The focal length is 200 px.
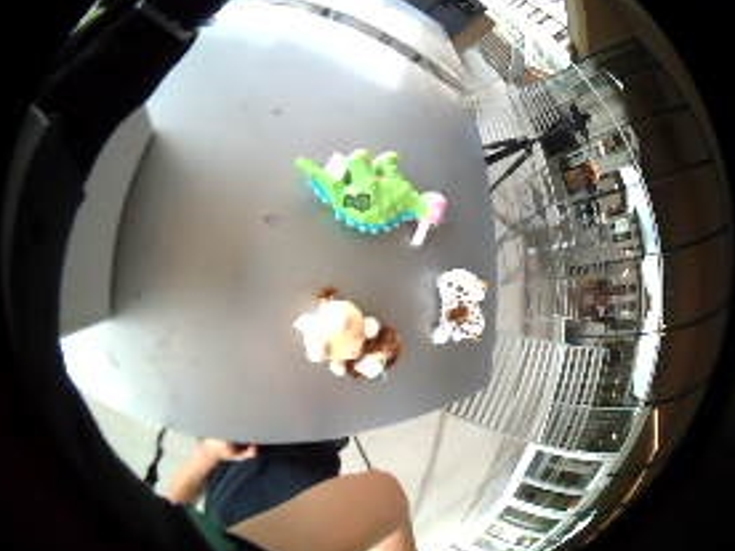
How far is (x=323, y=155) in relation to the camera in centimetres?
33.1

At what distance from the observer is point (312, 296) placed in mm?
330

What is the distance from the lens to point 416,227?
43.6 cm

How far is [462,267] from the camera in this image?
522 mm

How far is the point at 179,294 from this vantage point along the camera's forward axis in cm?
22.3
